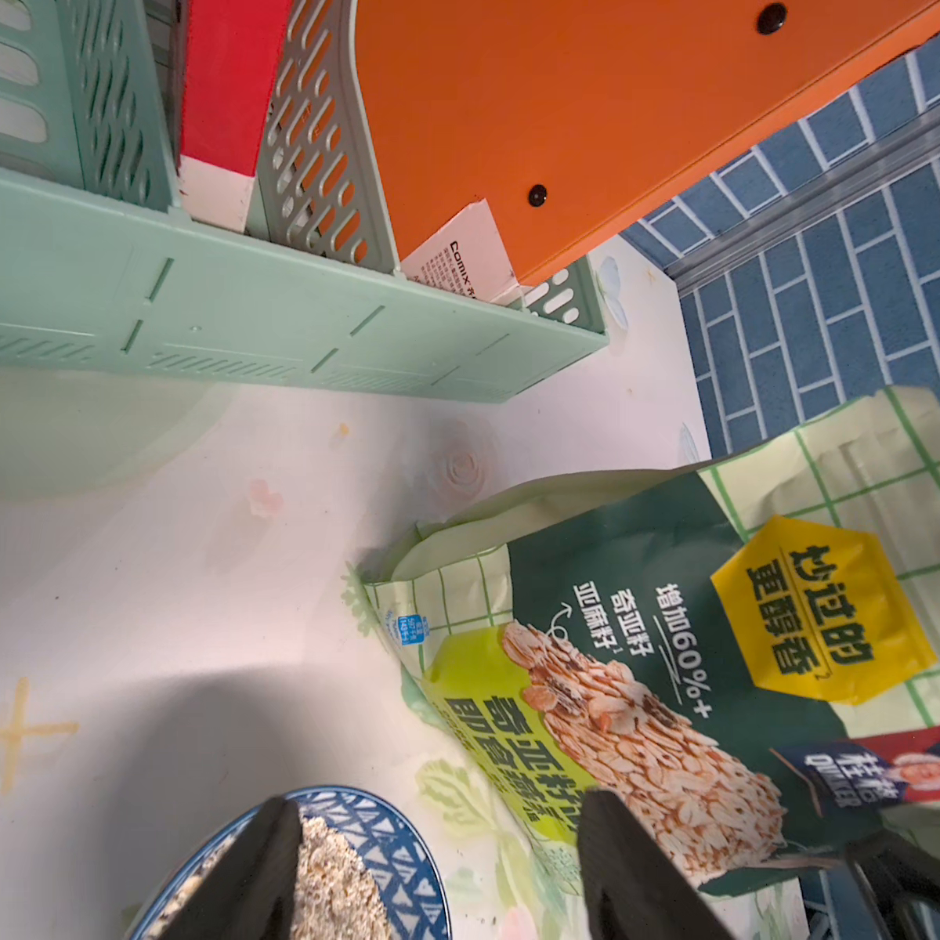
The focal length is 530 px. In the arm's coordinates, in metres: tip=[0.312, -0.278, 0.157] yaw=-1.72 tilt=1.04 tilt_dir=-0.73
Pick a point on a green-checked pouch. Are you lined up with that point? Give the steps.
Green-checked pouch: pixel (639, 619)
Going straight down, the gripper lands at: (174, 750)
Offset right in the image ≈ 0.101 m
Offset up in the image ≈ 0.039 m
Image right, in the arm's axes = (cos(yaw), sin(yaw)) = (cos(-1.72), sin(-1.72)) = (-0.149, -0.989)
Image up, in the arm's axes = (-sin(yaw), cos(yaw)) = (0.989, -0.149)
Move = offset right × image right + offset up × image up = 0.101 × (-0.149, -0.989) + 0.039 × (0.989, -0.149) = (0.024, -0.106) m
New position = tip + move = (0.312, -0.278) + (0.024, -0.106) = (0.336, -0.384) m
Length of the move = √(0.024² + (-0.106)²) = 0.109 m
Lined up (within 0.02 m)? 0.109 ≥ 0.02, so no
